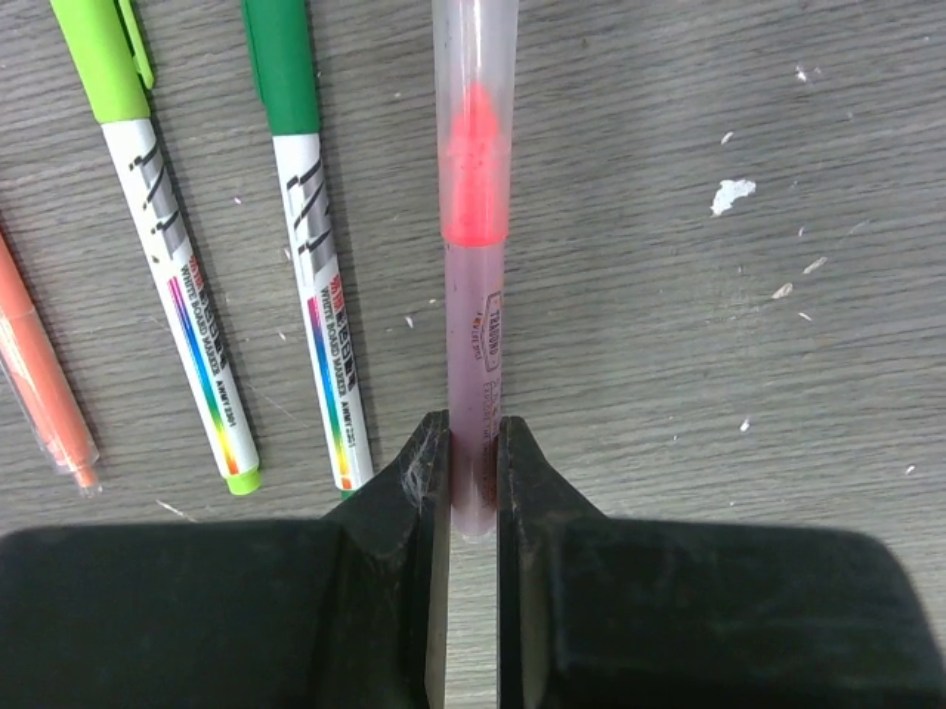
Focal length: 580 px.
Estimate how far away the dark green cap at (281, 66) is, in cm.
11.8
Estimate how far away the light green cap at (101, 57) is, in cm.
11.8
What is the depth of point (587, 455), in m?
0.163
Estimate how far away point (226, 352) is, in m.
0.156
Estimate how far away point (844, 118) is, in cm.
12.5
